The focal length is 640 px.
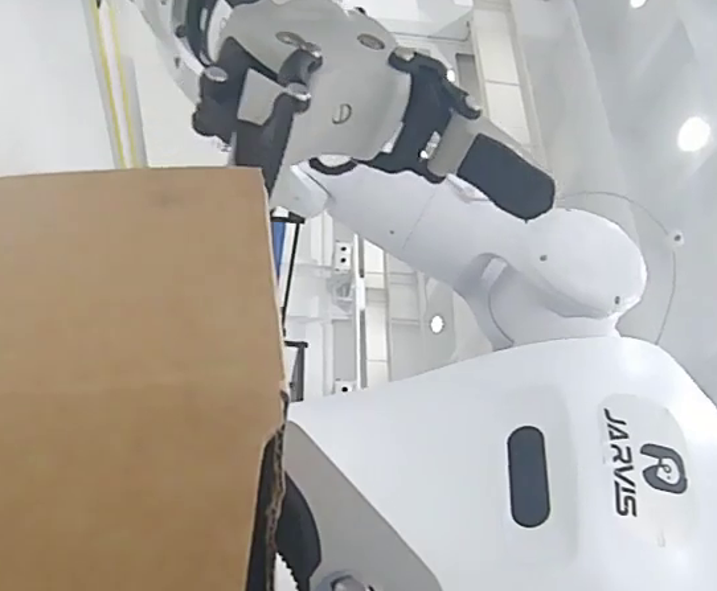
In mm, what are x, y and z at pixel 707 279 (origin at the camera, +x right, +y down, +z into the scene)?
(2587, -100, 5129)

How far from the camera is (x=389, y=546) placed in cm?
9.3

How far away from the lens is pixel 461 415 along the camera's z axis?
454 mm

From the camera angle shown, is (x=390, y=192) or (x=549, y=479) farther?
(x=390, y=192)

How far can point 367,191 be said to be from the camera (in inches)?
22.97

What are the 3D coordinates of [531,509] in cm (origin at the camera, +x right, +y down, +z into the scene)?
(10.9, 13.3, 39.4)

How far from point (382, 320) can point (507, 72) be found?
285.6 centimetres

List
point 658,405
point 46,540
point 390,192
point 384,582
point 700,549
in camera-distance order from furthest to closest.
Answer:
point 390,192 > point 658,405 > point 700,549 > point 384,582 > point 46,540

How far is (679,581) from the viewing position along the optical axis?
366 millimetres

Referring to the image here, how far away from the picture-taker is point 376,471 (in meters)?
0.435

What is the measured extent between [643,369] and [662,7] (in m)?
6.314

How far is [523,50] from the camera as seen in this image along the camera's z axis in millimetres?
6996

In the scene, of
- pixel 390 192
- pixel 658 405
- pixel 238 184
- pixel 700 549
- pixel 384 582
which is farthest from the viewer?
pixel 390 192

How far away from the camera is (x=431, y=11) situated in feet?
23.802

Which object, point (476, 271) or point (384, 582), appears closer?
point (384, 582)

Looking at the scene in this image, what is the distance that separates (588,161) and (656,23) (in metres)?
1.142

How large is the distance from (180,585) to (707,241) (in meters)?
5.756

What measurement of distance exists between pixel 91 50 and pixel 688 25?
4.542m

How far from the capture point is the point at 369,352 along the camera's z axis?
19.903 ft

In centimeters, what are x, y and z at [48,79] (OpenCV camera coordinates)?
(-126.8, -88.9, 265.8)

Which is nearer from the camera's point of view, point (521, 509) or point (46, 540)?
point (46, 540)

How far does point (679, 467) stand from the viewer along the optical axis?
40.1cm

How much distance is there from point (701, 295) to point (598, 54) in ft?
8.357
